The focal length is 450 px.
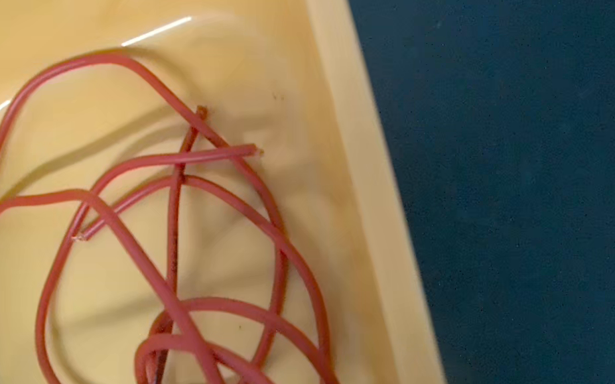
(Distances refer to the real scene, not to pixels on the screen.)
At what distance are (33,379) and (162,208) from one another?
74mm

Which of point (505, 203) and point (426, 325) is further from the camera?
point (505, 203)

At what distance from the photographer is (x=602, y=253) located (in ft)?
0.40

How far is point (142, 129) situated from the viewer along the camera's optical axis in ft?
0.47

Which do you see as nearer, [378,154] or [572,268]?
[378,154]

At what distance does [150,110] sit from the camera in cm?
14.4

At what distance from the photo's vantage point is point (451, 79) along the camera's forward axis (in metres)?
0.14

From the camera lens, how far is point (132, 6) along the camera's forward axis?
5.39 inches

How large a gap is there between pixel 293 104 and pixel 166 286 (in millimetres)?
63

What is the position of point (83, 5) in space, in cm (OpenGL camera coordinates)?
(-6.8, 5.2, -13.3)

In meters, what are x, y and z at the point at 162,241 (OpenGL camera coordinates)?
(-0.047, -0.015, -0.137)

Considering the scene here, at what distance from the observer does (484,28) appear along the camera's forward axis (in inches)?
5.32

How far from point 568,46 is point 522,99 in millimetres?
16

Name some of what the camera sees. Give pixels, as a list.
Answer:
- red cables [111, 197]

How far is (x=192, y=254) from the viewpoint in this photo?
5.29 inches

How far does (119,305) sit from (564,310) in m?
0.13

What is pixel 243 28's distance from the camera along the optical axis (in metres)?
0.14

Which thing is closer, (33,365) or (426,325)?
(426,325)
